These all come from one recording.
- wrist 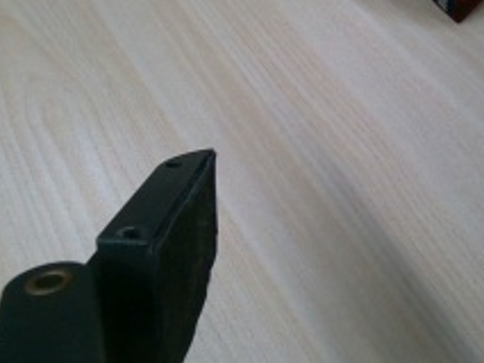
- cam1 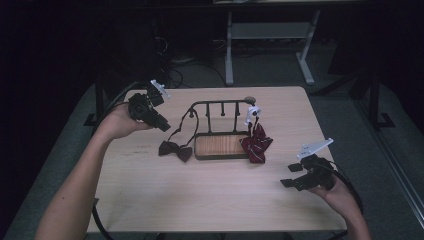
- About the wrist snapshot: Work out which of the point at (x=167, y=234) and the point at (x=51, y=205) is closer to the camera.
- the point at (x=167, y=234)
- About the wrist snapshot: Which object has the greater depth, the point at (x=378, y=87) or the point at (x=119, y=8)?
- the point at (x=119, y=8)
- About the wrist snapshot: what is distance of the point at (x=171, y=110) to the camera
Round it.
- 0.19 m
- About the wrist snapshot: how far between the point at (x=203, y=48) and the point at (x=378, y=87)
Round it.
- 0.07 m
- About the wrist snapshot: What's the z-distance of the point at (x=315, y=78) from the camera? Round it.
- 0.17 m
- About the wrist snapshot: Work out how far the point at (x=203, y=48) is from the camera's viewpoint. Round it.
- 0.19 m
